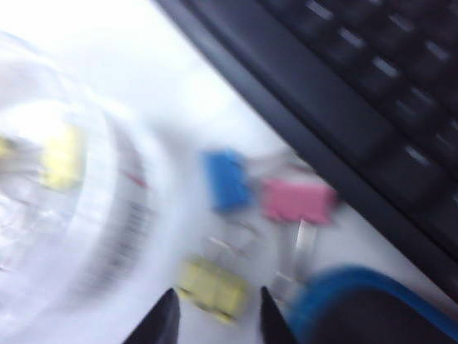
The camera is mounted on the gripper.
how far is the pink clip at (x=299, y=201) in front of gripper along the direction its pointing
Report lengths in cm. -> 5.7
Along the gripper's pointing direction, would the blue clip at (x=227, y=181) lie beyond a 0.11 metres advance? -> Nope.
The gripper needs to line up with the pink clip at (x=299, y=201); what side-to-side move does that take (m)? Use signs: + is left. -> -0.025
